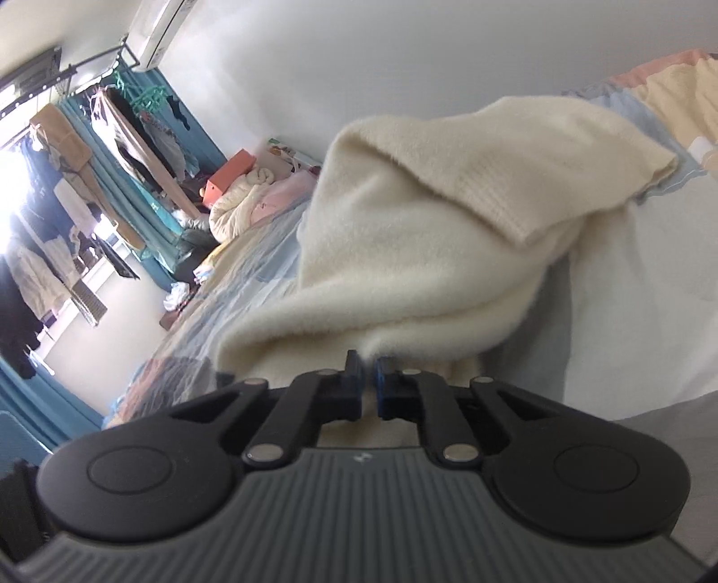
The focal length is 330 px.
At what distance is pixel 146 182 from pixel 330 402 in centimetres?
190.0

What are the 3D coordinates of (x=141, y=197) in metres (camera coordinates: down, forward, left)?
(-0.383, 1.349, 1.097)

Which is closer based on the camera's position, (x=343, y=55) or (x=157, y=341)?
(x=343, y=55)

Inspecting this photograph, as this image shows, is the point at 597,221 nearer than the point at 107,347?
Yes

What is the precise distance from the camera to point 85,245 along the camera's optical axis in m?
1.149

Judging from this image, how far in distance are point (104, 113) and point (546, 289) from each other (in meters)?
1.983

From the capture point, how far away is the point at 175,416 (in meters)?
0.065

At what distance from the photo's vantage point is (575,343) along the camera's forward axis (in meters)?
0.178

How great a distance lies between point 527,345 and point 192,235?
6.419 ft

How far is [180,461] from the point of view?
0.048 metres

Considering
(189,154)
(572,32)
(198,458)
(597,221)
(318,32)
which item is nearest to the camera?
(198,458)

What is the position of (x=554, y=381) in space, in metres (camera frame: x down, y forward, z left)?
(0.064, 0.171, -0.116)

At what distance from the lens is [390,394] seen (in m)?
0.091

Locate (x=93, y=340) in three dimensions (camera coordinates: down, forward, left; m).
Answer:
(0.455, 1.725, 1.887)

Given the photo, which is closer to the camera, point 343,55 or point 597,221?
point 597,221

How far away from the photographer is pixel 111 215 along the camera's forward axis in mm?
1203

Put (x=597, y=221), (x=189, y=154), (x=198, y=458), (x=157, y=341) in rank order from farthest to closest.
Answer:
(x=157, y=341), (x=189, y=154), (x=597, y=221), (x=198, y=458)

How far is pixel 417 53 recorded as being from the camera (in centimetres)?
124.1

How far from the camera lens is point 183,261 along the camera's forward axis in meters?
1.805

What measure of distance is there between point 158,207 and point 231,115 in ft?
2.596

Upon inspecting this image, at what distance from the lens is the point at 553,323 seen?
199 mm

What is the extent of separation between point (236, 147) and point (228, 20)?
2.976ft

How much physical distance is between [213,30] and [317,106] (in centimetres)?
86.1
